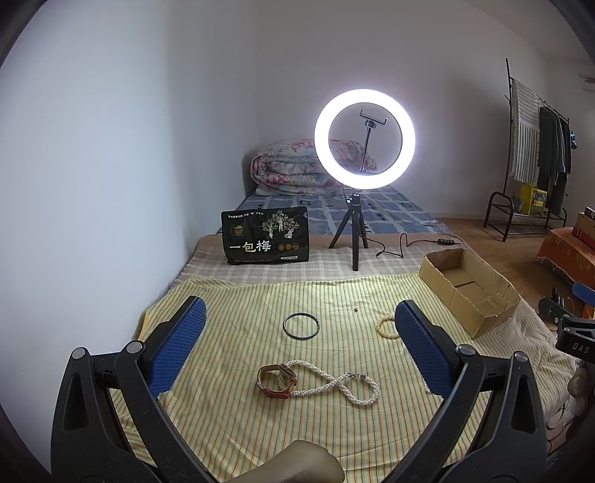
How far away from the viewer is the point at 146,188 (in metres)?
0.426

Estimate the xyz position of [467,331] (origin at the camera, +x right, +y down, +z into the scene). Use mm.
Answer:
(350, 202, 346)

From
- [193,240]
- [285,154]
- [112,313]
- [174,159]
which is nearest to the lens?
[112,313]

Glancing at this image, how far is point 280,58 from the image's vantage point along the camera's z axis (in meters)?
1.353

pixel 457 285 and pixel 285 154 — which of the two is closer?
pixel 457 285

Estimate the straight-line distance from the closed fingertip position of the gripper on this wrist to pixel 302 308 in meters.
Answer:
0.352

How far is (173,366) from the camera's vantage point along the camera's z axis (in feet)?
0.230

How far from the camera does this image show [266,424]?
0.769ft

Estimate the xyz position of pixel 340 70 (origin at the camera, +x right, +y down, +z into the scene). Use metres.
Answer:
(0.314, -1.238, 1.385)

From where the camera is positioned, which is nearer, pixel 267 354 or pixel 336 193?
pixel 267 354

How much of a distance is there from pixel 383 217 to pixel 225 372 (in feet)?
3.030

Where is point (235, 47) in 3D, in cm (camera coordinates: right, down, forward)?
(-33.0, -98.6, 87.2)

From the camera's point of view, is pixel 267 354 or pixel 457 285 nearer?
pixel 267 354

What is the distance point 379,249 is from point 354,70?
148.0cm

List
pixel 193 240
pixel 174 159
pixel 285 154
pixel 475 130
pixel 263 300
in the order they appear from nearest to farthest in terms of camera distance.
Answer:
pixel 263 300
pixel 174 159
pixel 193 240
pixel 285 154
pixel 475 130

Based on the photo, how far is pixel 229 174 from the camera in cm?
103.6

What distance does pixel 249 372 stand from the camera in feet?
1.040

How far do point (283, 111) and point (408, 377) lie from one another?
1725 mm

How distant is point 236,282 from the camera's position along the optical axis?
54.3cm

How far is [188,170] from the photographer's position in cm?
62.4

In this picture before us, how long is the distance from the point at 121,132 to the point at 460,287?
0.848 metres

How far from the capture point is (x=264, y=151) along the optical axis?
1.237 m

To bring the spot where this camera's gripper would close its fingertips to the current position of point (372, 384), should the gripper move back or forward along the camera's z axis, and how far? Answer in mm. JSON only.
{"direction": "forward", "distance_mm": 157}

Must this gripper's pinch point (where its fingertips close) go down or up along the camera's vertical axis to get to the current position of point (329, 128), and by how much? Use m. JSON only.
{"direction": "up", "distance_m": 0.289}

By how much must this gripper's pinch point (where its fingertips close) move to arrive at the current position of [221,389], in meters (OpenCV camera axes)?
(-0.119, 0.206, 0.150)

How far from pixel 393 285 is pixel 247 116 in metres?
1.290

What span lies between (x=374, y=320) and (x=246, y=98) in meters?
1.392
